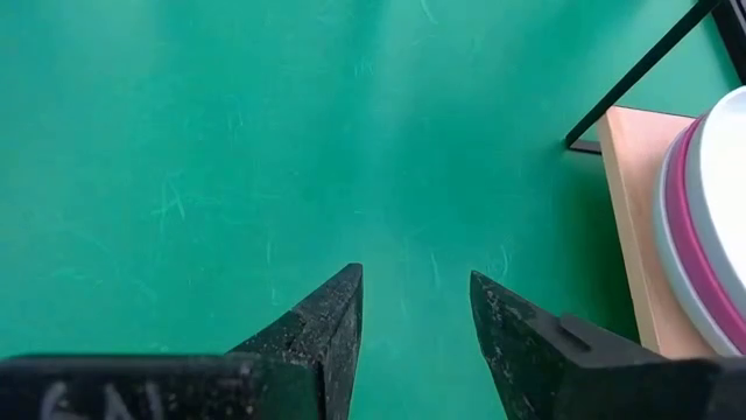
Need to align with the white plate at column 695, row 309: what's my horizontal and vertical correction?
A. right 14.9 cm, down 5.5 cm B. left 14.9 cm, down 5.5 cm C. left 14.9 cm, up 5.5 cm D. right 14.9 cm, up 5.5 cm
A.
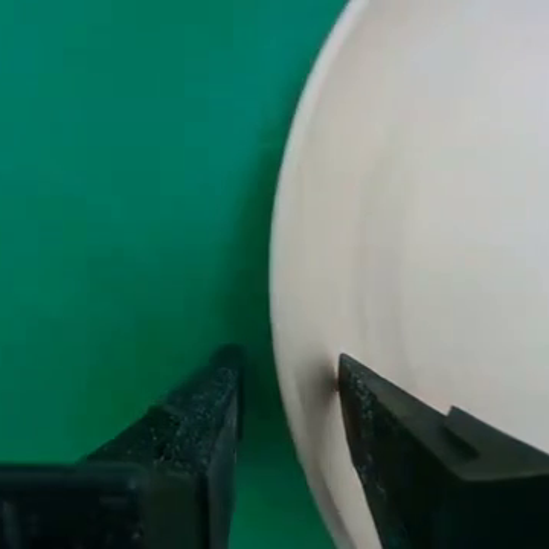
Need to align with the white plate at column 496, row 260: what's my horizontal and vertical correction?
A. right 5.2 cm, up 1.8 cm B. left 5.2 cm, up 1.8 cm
A.
